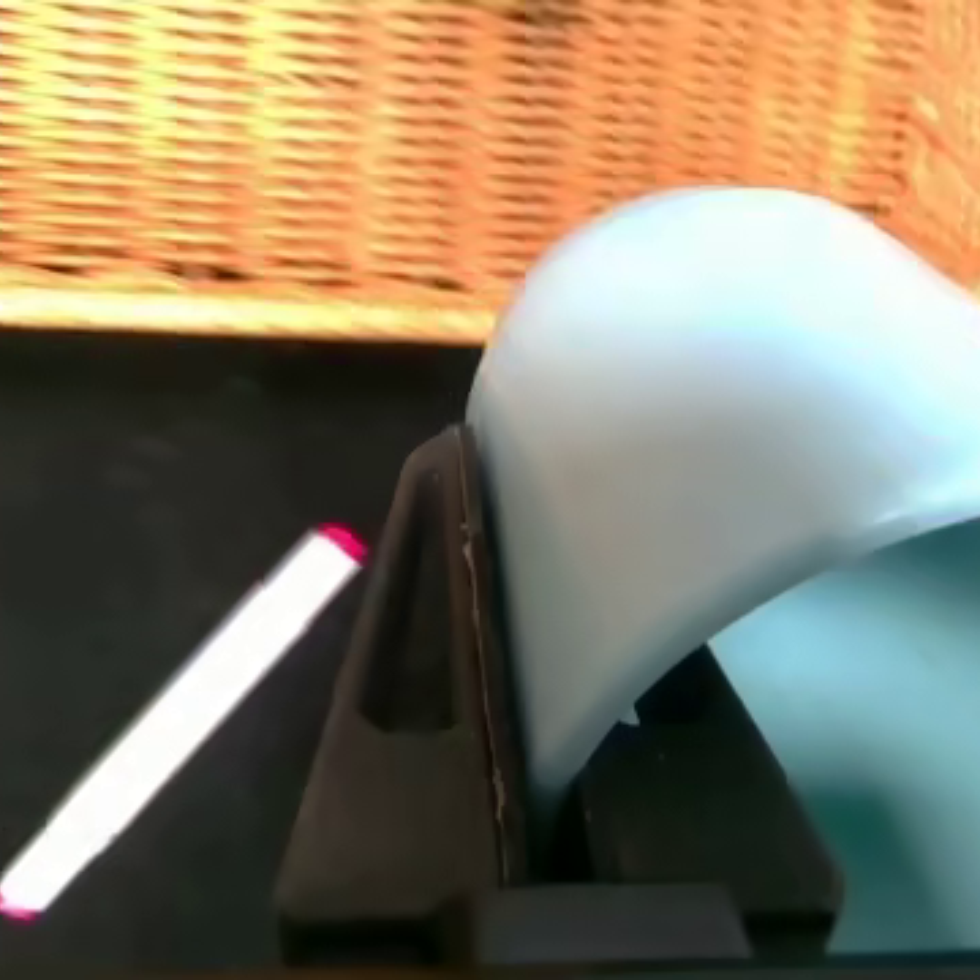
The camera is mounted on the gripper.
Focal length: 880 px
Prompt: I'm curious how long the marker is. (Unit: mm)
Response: close to 157 mm

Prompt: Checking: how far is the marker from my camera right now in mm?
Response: Approximately 263 mm.

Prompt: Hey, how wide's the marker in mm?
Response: 20 mm

